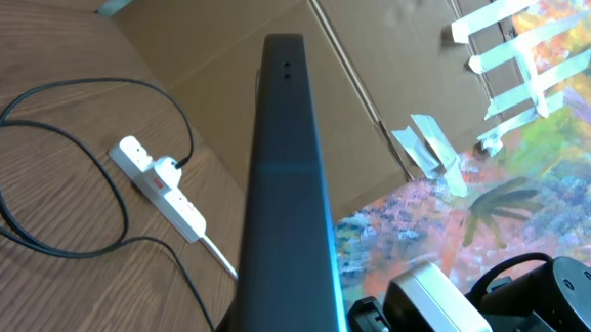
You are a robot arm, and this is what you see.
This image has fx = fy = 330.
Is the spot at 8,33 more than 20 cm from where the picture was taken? yes
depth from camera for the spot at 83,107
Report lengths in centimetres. approximately 50.9 cm
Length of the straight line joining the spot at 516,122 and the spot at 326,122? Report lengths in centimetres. approximately 59.3 cm
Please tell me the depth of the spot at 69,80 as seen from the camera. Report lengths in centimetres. approximately 50.6 cm
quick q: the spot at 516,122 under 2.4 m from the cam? yes
